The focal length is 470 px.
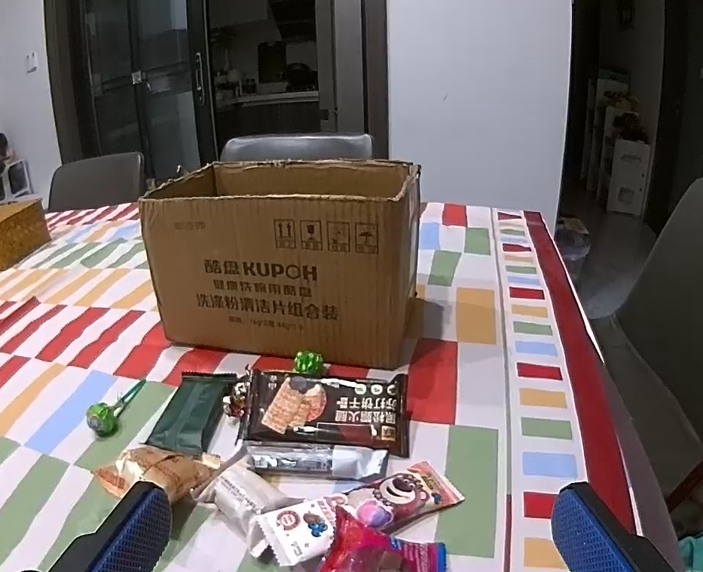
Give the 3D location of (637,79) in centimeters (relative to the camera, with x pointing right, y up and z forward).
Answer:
(230.7, 178.4, 303.5)

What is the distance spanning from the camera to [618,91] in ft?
10.82

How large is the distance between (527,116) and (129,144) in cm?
169.8

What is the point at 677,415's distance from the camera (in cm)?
63.8

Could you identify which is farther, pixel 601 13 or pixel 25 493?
pixel 601 13

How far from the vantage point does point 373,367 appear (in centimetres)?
39.9

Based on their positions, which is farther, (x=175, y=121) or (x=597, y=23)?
(x=597, y=23)

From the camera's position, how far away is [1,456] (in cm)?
30.3

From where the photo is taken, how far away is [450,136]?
1494 millimetres

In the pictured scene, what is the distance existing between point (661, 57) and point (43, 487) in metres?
3.94

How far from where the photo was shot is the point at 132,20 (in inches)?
64.78

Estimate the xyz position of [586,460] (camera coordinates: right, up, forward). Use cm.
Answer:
(17.2, -12.3, 29.0)

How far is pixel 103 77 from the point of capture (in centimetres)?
179.8

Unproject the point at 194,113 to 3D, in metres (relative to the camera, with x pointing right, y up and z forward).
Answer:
(-0.645, 0.730, 1.771)

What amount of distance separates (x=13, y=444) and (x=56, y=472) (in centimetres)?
7.3

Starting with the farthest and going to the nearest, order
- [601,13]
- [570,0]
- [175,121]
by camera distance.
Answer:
1. [601,13]
2. [175,121]
3. [570,0]

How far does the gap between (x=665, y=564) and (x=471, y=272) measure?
0.53m

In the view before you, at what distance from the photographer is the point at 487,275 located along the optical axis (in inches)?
22.14

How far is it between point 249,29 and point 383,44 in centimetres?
281.4

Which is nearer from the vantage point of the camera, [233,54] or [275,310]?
[275,310]

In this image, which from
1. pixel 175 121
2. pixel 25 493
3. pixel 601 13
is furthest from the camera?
pixel 601 13

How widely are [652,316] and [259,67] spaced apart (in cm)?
386.3

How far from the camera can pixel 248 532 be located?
0.24 m
